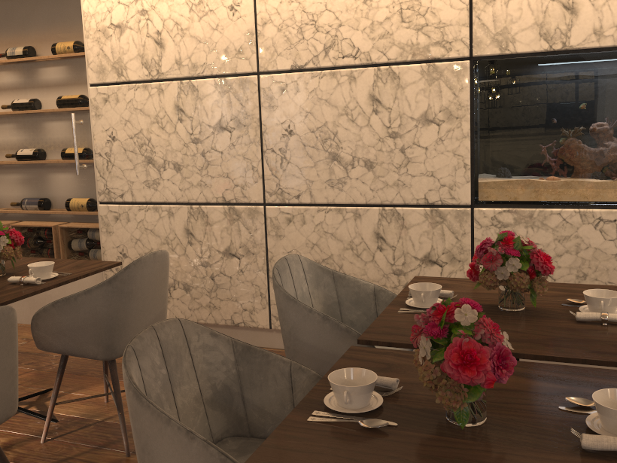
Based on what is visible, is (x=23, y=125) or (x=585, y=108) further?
(x=23, y=125)

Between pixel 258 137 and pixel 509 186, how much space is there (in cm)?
148

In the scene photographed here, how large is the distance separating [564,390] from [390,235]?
215 cm

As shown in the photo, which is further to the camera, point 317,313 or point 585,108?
point 585,108

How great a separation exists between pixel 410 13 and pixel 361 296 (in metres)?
1.63

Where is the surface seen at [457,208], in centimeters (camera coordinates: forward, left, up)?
(367, -82, 13)

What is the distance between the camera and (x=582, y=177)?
343cm

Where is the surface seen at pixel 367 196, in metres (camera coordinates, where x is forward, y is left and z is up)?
(3.84, -0.34, 0.20)

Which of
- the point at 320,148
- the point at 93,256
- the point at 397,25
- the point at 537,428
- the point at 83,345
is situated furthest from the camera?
the point at 93,256

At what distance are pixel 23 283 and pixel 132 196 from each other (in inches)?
55.3

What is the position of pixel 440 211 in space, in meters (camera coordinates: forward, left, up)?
(3.70, -0.73, 0.11)

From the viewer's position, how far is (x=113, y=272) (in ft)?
15.0

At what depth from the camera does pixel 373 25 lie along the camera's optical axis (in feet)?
12.0

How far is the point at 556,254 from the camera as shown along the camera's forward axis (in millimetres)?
3521

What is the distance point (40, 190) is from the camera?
4.75 m

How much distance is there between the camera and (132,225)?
4.46m

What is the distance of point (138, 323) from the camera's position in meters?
2.99

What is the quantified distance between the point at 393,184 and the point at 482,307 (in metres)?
1.42

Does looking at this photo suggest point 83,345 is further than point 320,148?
No

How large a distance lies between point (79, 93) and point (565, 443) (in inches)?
156

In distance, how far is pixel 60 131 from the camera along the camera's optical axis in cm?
460

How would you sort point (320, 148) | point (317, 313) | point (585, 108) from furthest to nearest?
point (320, 148), point (585, 108), point (317, 313)

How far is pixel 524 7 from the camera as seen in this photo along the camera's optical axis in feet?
11.1
